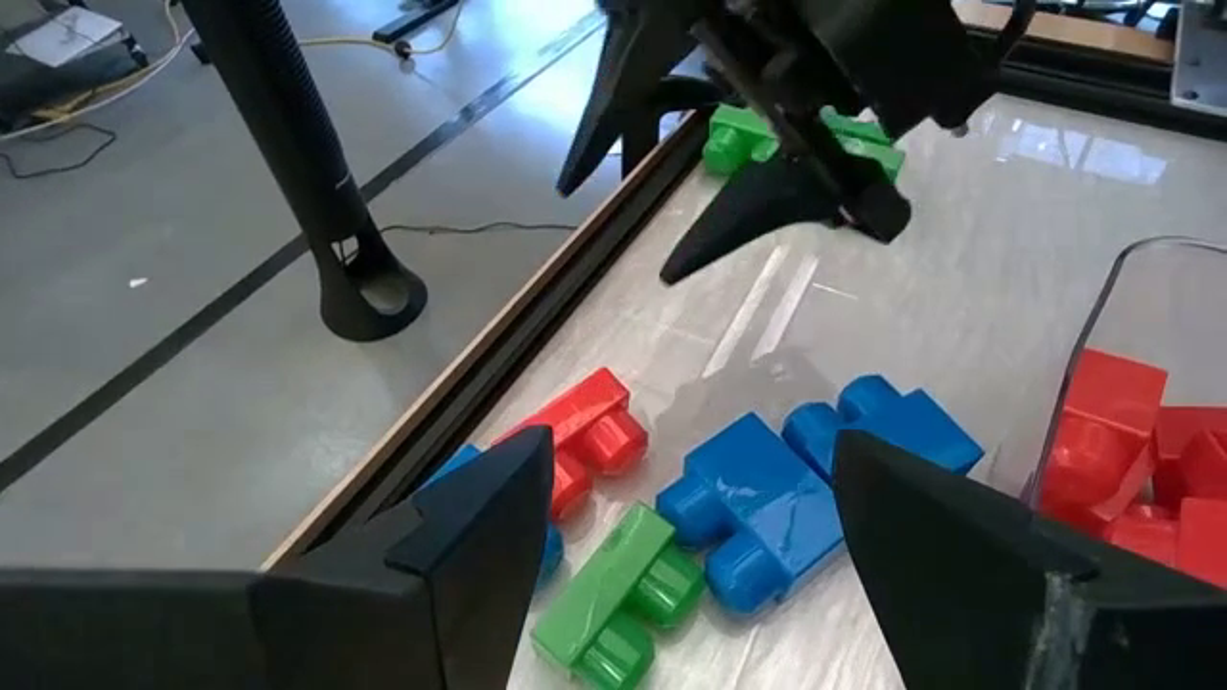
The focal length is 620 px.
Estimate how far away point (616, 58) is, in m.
0.229
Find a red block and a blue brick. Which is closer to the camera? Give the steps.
Red block: pixel (599, 432), depth ≈ 27.2 cm
Blue brick: pixel (752, 501), depth ≈ 24.1 cm
Comparison: 24.1 < 27.2
Answer: blue brick
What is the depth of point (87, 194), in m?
1.903
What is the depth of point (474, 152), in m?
1.928
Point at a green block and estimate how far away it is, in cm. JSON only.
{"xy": [637, 585], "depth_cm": 22.7}
